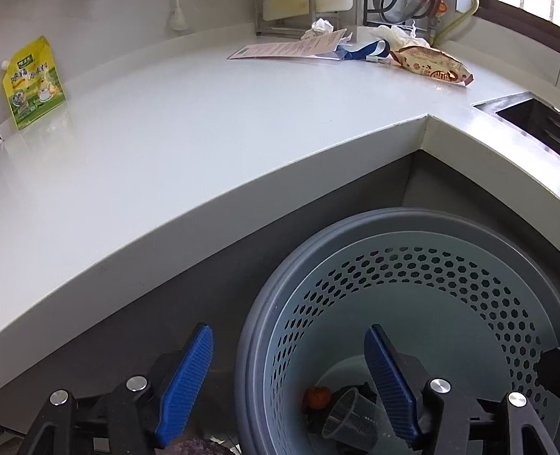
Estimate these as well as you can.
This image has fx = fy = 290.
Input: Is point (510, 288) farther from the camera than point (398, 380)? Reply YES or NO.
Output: YES
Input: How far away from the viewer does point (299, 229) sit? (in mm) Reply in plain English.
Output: Looks like 208 millimetres.
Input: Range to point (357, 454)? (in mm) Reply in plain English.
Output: About 257 millimetres.
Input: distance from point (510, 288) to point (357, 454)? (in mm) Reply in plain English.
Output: That's roughly 262 millimetres.
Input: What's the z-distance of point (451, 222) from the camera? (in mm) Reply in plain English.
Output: Depth: 214 millimetres.
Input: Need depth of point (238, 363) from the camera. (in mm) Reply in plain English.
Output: Depth: 147 millimetres.
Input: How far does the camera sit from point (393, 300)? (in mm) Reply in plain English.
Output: 287 millimetres, roughly.
